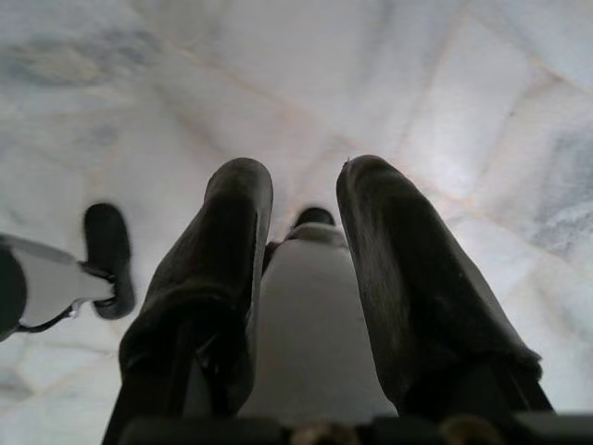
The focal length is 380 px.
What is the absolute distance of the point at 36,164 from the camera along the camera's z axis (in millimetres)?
577

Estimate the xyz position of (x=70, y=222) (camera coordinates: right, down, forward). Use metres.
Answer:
(-0.362, 0.008, 0.588)

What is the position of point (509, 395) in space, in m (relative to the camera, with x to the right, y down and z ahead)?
(0.040, 0.034, 0.070)

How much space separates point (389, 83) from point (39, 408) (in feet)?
2.584

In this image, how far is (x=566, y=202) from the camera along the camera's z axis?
1.961 feet

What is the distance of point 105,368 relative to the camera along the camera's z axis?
61.5cm

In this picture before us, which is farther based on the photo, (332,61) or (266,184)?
(332,61)

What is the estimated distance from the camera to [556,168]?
0.591 meters

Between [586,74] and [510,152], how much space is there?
0.533ft

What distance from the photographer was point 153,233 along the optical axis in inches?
23.31

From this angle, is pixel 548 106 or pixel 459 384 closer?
pixel 459 384

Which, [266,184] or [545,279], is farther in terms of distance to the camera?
[545,279]

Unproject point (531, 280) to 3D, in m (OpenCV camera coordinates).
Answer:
(0.390, 0.105, 0.610)

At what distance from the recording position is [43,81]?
0.566 metres

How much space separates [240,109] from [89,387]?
0.527m

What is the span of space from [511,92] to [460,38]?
0.385ft

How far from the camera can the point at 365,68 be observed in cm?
56.9

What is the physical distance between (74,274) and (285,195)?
0.310m

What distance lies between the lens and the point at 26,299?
12.31 inches

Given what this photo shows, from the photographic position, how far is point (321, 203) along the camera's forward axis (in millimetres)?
595

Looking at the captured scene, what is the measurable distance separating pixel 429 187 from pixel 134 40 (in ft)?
1.682
